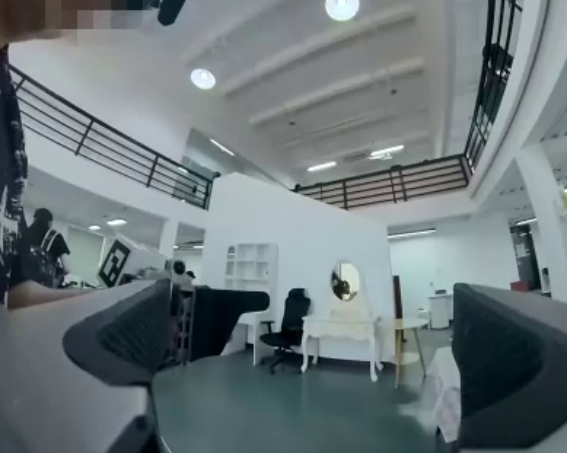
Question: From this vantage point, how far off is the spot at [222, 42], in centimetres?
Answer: 436.9 cm

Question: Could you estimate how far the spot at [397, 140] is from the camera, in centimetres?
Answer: 735.4 cm

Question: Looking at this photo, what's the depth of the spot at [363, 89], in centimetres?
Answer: 550.6 cm

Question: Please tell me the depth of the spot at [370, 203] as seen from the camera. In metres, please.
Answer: 5.262 m

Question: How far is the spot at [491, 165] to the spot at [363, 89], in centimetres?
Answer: 453.8 cm

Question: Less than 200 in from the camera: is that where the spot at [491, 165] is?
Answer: yes

